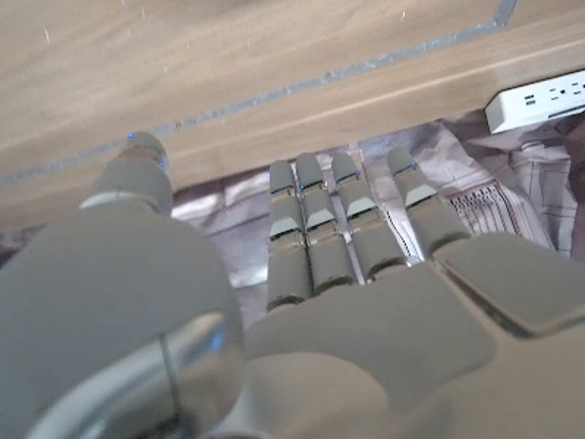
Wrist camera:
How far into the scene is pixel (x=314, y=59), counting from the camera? 329mm.
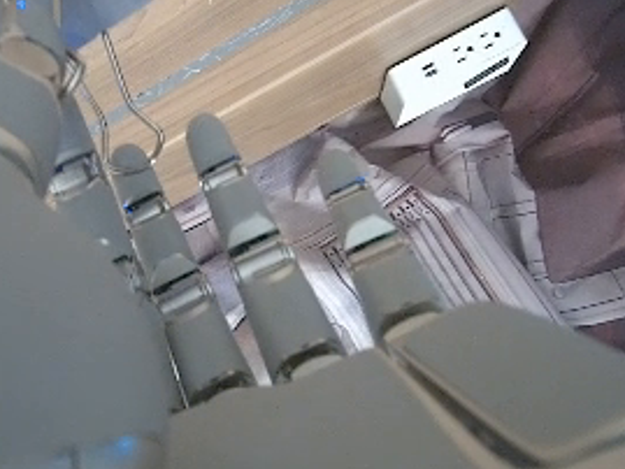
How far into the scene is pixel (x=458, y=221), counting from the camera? 662mm.
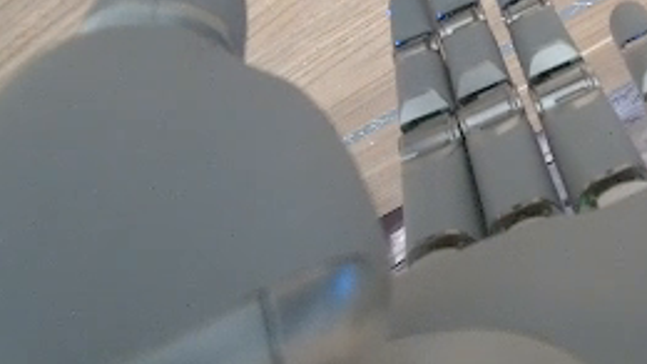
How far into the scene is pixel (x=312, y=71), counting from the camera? 326mm.
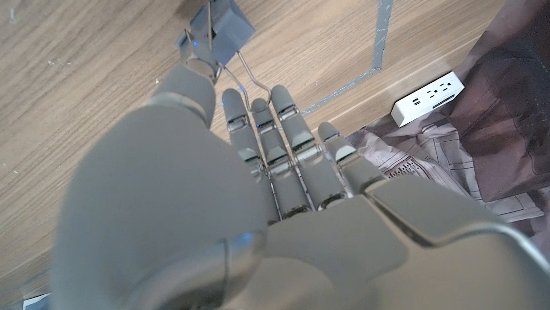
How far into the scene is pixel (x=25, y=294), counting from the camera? 707mm.
